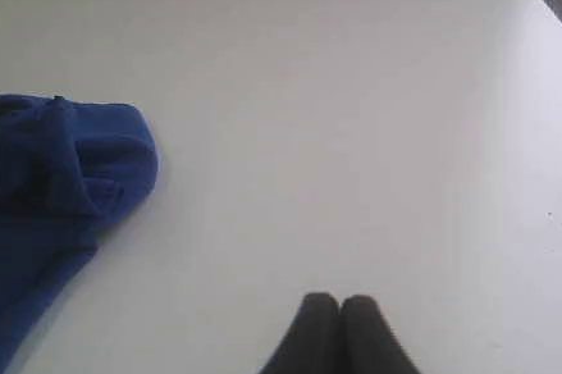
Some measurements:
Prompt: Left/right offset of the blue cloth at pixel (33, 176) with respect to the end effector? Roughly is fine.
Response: Left 169 mm

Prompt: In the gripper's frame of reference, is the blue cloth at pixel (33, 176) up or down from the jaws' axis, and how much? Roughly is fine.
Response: Down 54 mm

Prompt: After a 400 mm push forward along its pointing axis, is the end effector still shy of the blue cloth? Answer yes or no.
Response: No

